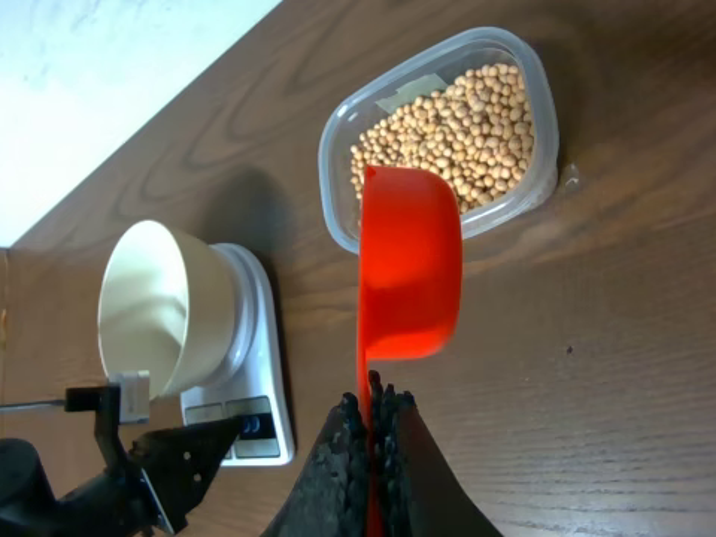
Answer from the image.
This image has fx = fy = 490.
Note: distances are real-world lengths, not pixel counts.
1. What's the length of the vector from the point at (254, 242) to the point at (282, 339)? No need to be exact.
about 11cm
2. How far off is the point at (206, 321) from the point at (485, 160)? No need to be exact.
about 26cm
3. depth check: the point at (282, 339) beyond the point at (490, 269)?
yes
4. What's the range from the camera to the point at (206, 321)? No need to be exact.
about 40cm
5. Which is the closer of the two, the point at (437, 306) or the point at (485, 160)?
the point at (437, 306)
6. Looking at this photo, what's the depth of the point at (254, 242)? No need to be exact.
about 51cm
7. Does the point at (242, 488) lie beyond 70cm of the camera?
no
